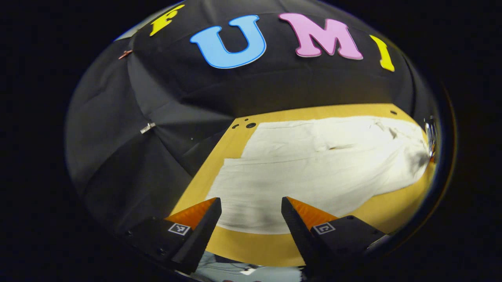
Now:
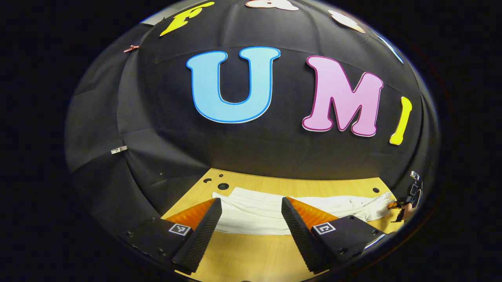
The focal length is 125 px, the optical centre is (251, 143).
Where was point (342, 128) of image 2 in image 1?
[330, 53]
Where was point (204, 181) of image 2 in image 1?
[233, 127]
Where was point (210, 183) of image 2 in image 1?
[238, 127]
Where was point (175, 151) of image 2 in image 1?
[200, 111]
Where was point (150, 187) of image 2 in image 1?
[184, 156]
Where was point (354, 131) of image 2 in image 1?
[342, 55]
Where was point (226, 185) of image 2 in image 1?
[253, 124]
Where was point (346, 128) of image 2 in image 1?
[334, 53]
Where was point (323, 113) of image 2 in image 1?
[309, 44]
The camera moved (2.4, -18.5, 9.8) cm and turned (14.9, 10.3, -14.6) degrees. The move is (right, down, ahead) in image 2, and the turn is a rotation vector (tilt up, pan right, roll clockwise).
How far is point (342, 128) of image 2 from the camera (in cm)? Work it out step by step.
Same point in image 1: (330, 53)
Lens distortion: too large to triangulate
Depth ~ 38.4 cm
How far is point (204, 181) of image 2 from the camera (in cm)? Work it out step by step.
Same point in image 1: (233, 127)
Lens distortion: too large to triangulate
Depth ~ 59.6 cm
